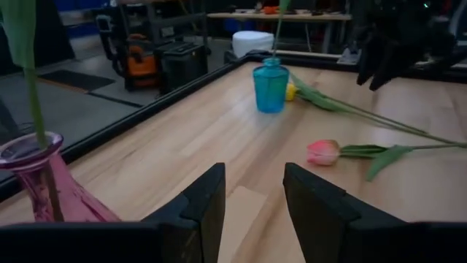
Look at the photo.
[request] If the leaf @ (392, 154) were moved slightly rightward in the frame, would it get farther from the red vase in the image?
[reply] Yes.
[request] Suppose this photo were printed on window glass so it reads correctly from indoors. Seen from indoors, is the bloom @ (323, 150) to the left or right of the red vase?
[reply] Right.
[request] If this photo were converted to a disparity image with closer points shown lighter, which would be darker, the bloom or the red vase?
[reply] The bloom.
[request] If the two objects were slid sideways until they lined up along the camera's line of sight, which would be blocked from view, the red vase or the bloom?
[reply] The bloom.
